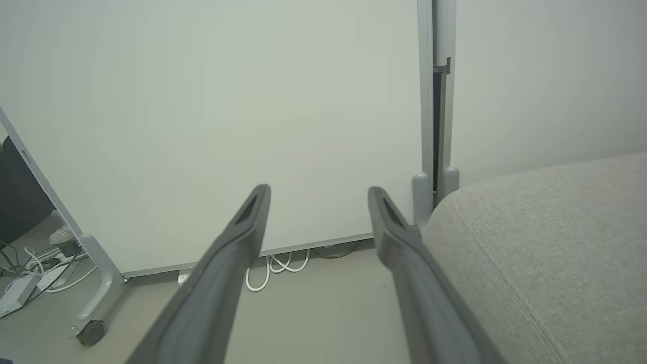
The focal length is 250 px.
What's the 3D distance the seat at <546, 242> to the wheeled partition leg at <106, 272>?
101.9 centimeters
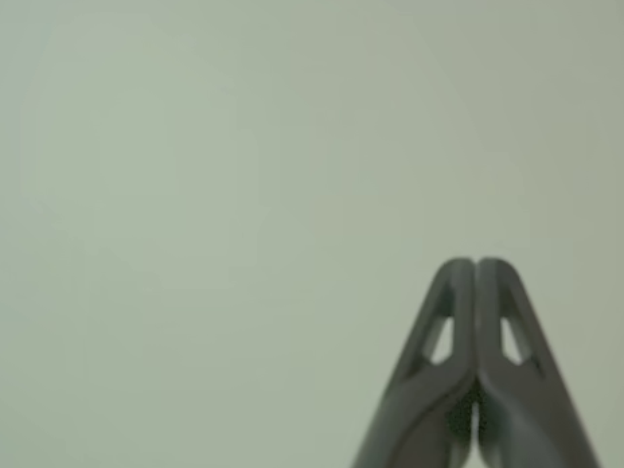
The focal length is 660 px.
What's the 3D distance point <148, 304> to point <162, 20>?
31.2 centimeters
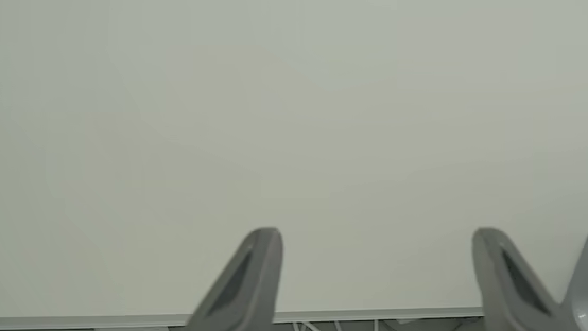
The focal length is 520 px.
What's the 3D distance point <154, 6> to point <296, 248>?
34.3 centimeters
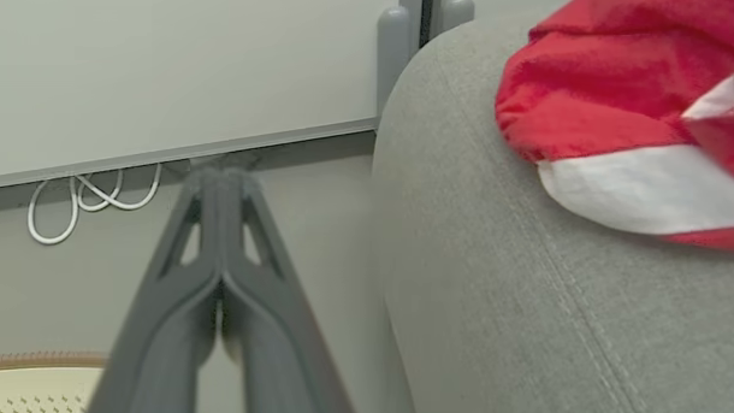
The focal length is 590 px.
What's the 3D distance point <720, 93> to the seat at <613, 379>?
12.2 centimeters
